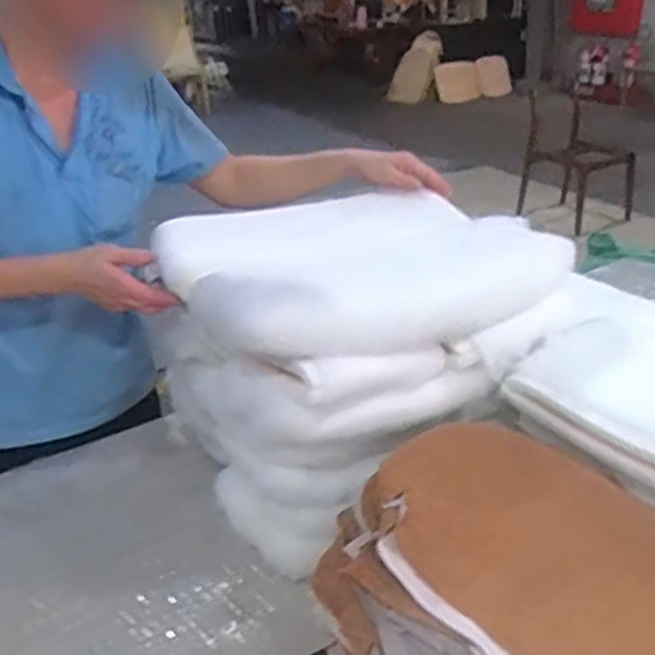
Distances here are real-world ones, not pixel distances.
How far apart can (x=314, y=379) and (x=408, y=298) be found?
0.565ft

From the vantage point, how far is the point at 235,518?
1.031 metres

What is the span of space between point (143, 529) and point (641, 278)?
52.13 inches

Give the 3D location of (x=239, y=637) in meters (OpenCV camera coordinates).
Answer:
(-0.103, 0.366, 0.888)

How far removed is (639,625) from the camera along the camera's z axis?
2.143 ft

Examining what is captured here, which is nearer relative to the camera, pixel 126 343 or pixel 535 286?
pixel 535 286

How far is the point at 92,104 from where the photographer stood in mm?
1110

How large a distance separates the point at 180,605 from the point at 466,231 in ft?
2.032

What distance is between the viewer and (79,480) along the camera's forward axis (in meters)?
1.204

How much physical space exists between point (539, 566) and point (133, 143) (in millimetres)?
881

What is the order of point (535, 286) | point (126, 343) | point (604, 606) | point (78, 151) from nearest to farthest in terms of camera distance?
point (604, 606) → point (535, 286) → point (78, 151) → point (126, 343)

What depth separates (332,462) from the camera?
3.026 feet

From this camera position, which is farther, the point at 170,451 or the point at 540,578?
the point at 170,451

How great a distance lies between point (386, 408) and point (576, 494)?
0.790 ft

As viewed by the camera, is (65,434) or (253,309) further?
(65,434)

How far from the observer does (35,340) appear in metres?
1.181

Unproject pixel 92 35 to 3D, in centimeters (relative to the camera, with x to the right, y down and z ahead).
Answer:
(-32.7, -40.7, 106.8)

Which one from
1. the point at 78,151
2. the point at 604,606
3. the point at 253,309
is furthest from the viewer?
the point at 78,151

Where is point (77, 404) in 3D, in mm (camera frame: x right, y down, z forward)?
(-413, 127, 1268)

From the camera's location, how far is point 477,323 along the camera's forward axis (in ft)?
2.989

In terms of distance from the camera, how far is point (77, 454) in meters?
1.260

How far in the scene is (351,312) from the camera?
0.877m

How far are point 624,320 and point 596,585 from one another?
0.401 meters
